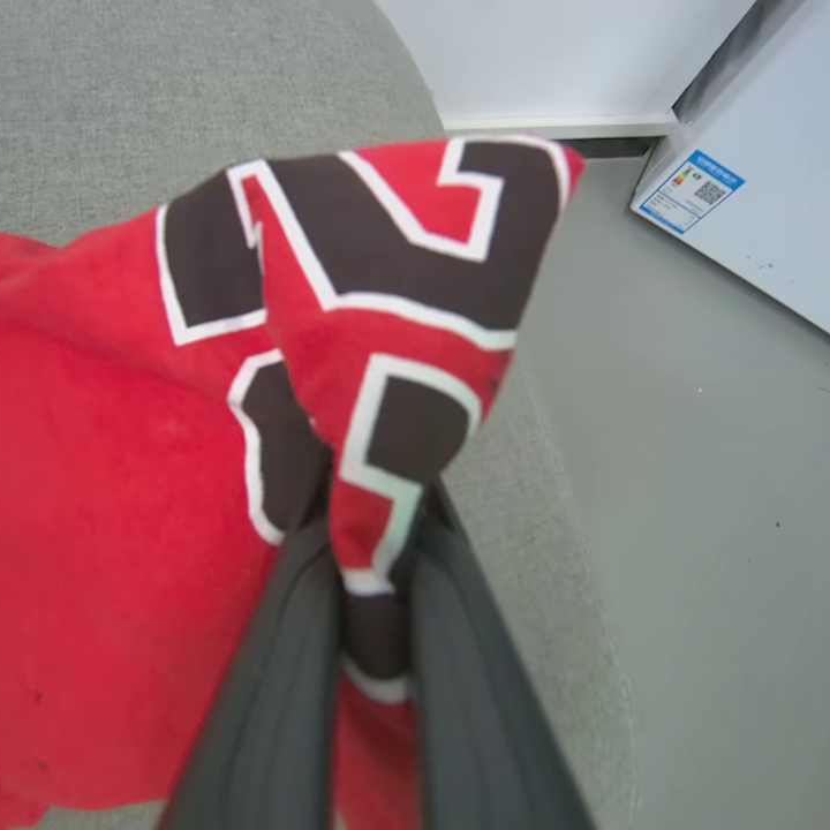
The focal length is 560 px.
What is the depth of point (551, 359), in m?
0.720
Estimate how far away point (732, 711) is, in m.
0.607
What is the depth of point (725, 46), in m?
0.658
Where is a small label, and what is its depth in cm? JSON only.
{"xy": [700, 186], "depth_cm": 70.1}
